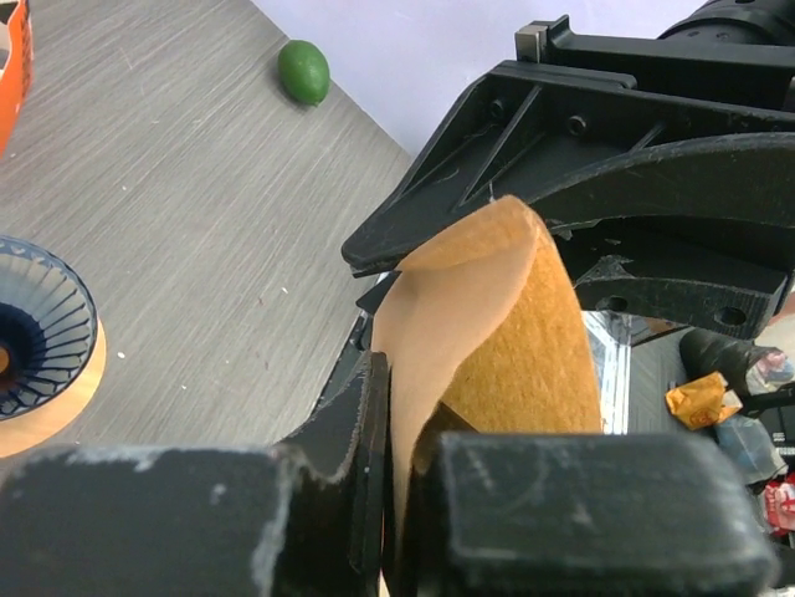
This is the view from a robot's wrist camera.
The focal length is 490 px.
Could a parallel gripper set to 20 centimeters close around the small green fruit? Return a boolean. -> True
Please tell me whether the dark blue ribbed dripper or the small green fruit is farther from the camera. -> The small green fruit
